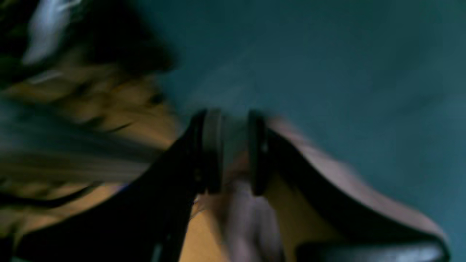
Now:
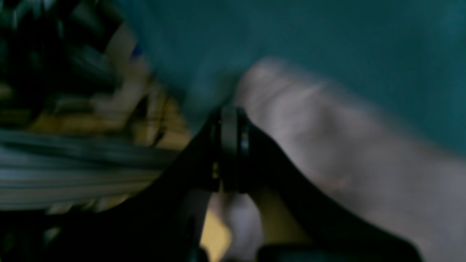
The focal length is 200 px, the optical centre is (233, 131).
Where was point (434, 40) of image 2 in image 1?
[363, 99]
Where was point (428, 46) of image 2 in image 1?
[359, 101]
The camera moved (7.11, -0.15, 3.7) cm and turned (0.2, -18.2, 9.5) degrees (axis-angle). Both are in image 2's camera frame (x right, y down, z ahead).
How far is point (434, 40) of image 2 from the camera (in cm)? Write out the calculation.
In image 1: (363, 99)
Lens distortion: too large to triangulate
Depth by eye ≈ 16.1 cm
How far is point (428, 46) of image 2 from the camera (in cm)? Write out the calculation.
In image 1: (359, 101)
Lens distortion: small
Without the rotation = (359, 101) rotated by (-0.2, 18.2, -9.5) degrees = (464, 59)
Parallax in x = 464 − 428 = 36 px
Pixels from centre = 464 − 233 = 231 px
Depth = (focal length × move right − pixels from centre × move ahead) ÷ parallax = (200 × 7.11 − 231 × 3.7) ÷ 36 = (1422 − 854.7) ÷ 36 = 567.3 ÷ 36 = 15.8 cm
